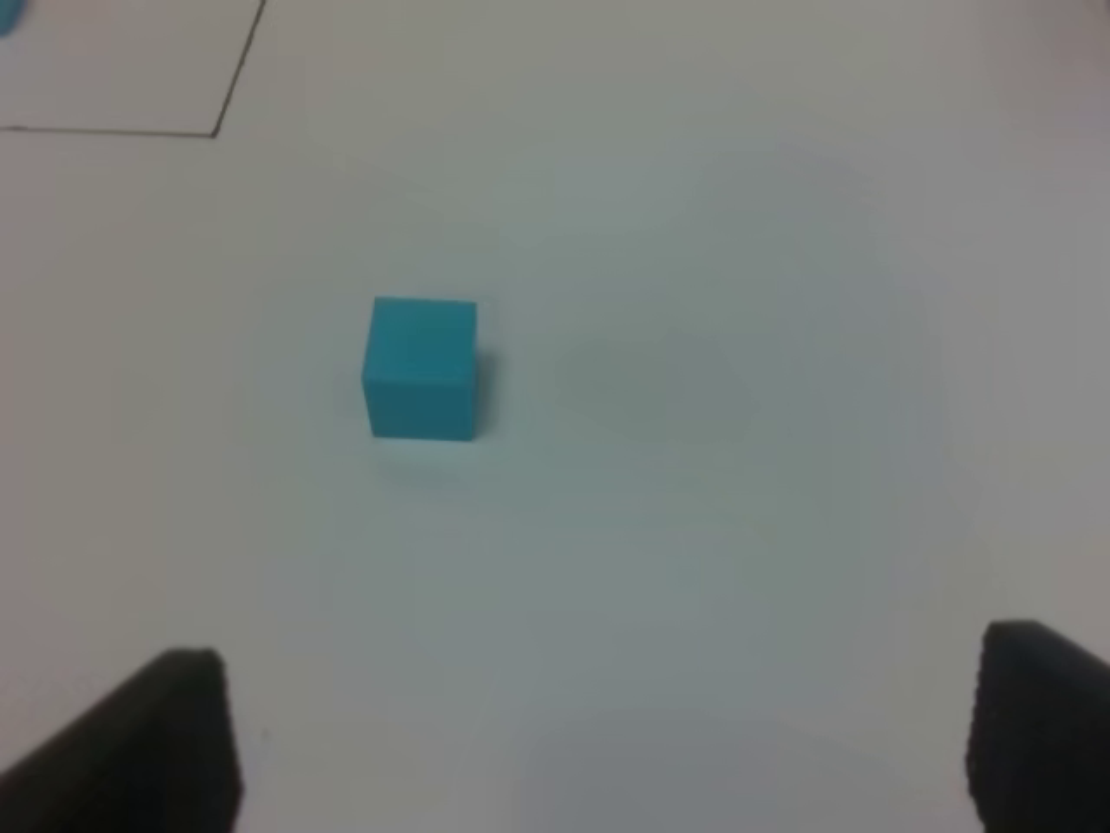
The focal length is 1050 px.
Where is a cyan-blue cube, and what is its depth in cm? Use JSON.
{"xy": [422, 346], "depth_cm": 39.8}
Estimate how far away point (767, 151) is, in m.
0.54
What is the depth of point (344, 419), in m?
0.42
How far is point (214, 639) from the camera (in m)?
0.36
